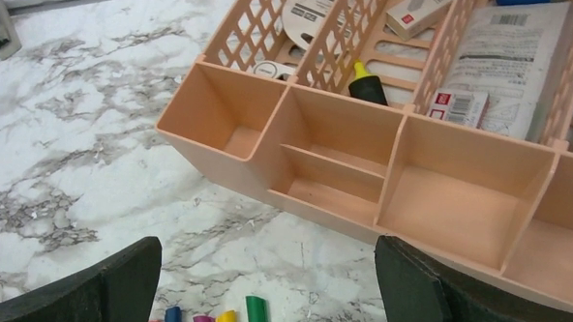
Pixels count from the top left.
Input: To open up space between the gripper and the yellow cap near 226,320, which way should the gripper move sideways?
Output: Right
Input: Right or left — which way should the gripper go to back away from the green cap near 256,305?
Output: Right
